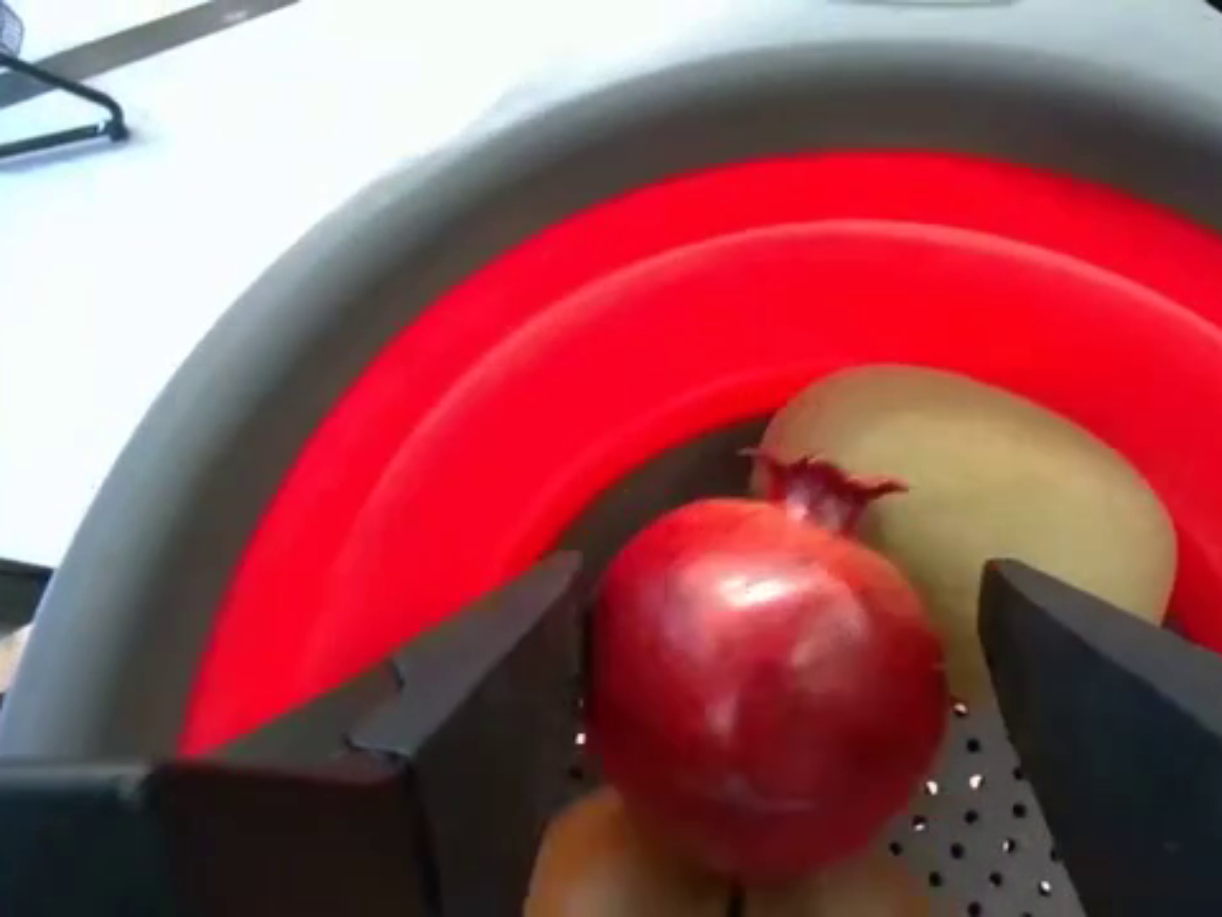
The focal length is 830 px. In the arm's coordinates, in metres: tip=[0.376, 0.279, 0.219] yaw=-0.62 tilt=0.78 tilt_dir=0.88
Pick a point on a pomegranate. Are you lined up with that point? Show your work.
Pomegranate: pixel (765, 686)
Going straight down, the gripper lands at: (786, 609)
Offset right in the picture ≈ -0.005 m
Offset up in the picture ≈ -0.013 m
Picture right, in the arm's axes = (cos(yaw), sin(yaw)) = (cos(-0.62), sin(-0.62)) = (0.814, -0.581)
Picture up, in the arm's axes = (-sin(yaw), cos(yaw)) = (0.581, 0.814)
Move = offset right × picture right + offset up × picture up = -0.005 × (0.814, -0.581) + (-0.013) × (0.581, 0.814) = (-0.012, -0.008) m
New position = tip + move = (0.376, 0.279) + (-0.012, -0.008) = (0.364, 0.271) m
Distance to move = √((-0.012)² + (-0.008)²) = 0.014 m
Lined up (within 0.02 m)? 0.014 < 0.02, so yes
